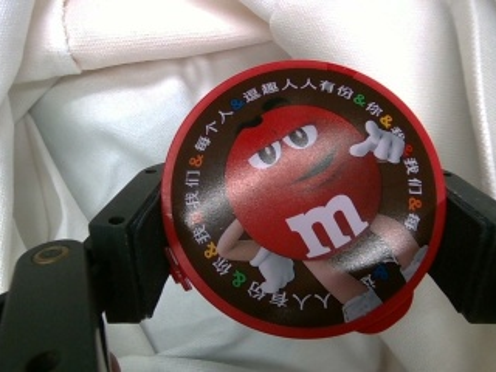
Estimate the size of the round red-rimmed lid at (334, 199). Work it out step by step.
Real size ~ 6.9 cm
Endpoints: (161, 199), (444, 199)
Size in pixels = 444 - 161 = 283 px
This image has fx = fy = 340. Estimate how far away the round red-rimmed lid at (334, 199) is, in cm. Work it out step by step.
Distance from the camera = focal length * real size / size in pixels = 340 * 6.9 / 283 = 8.3 cm
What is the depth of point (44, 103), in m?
0.161
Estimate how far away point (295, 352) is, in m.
0.147
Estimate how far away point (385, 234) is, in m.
0.081
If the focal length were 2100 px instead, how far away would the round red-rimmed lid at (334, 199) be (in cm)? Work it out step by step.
Distance from the camera = focal length * real size / size in pixels = 2100 * 6.9 / 283 = 51.2 cm
